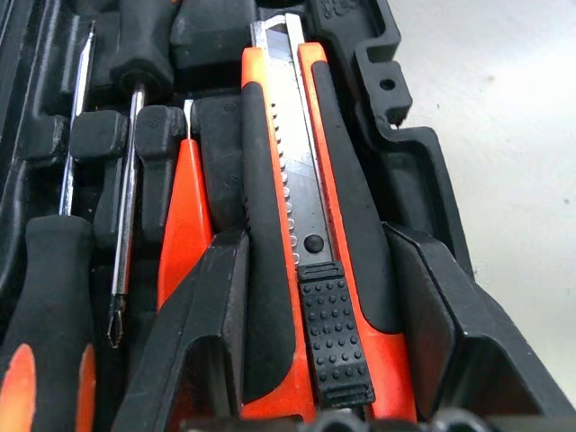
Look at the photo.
the orange-black utility knife @ (307, 262) camera distance (inches): 3.8
the orange-black utility knife @ (307, 262) / the surface at (50, 291) distance (inches): 2.6
depth reading for the small all-orange screwdriver @ (184, 225) (inches): 3.8
